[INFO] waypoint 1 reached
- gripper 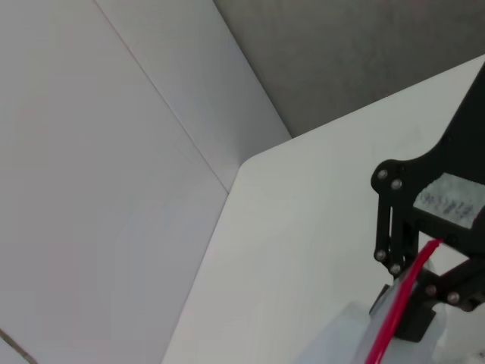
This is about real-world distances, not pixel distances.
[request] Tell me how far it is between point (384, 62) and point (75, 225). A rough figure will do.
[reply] Roughly 69 cm
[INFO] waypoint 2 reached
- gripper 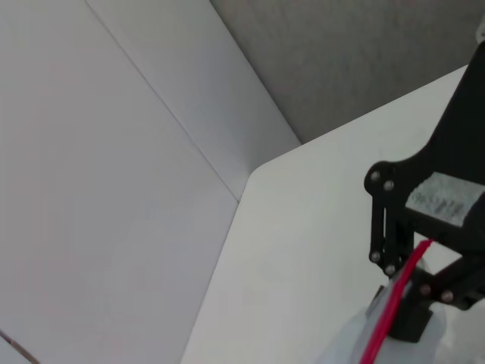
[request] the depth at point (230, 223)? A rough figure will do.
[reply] Roughly 68 cm
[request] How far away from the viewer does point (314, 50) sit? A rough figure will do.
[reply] Roughly 91 cm
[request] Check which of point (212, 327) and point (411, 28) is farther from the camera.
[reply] Point (411, 28)
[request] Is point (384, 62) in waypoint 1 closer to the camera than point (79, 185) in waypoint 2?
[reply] No
